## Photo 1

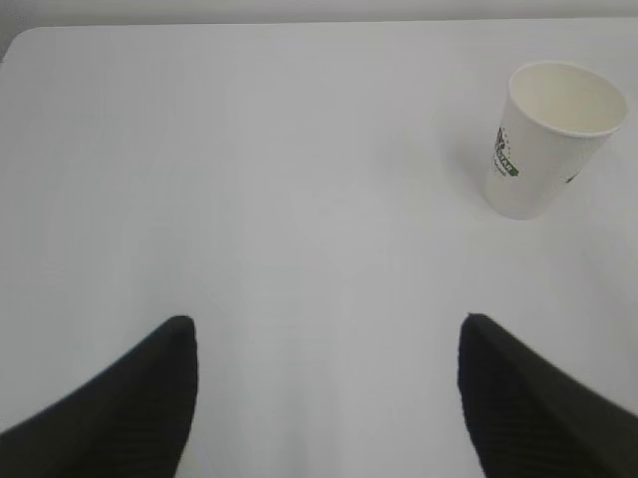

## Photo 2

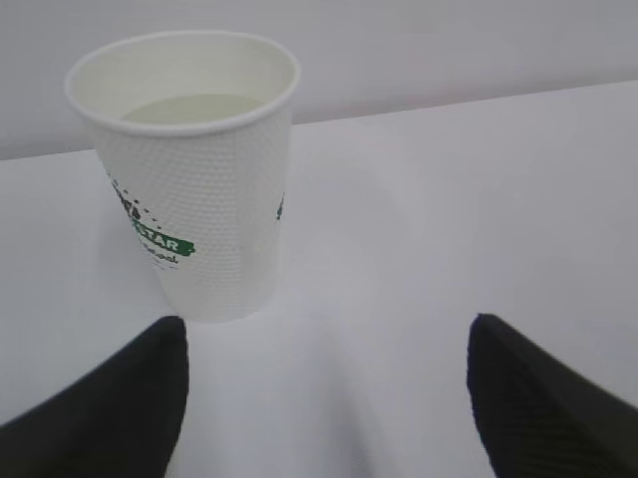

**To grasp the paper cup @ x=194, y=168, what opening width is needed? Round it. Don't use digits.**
three inches

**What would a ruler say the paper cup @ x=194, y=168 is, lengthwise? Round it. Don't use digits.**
five inches

